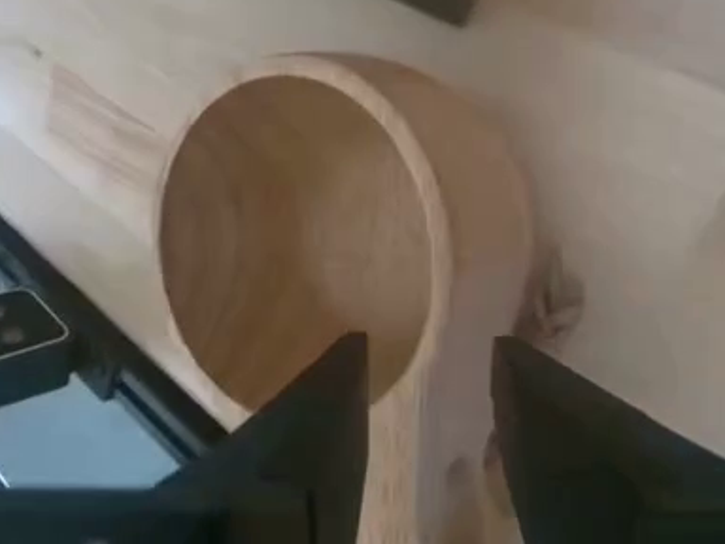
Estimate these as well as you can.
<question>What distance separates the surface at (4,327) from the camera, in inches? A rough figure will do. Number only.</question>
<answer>11</answer>
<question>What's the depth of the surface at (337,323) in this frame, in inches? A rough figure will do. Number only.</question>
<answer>7</answer>
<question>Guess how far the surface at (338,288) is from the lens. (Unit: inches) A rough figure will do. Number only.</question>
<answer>7</answer>
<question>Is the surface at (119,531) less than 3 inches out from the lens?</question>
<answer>Yes</answer>
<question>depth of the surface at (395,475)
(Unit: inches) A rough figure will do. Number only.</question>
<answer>5</answer>
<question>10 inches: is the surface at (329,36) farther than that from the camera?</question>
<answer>No</answer>
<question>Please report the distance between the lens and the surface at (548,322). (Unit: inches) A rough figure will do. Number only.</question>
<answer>7</answer>
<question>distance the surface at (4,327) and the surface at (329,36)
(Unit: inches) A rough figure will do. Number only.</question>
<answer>7</answer>
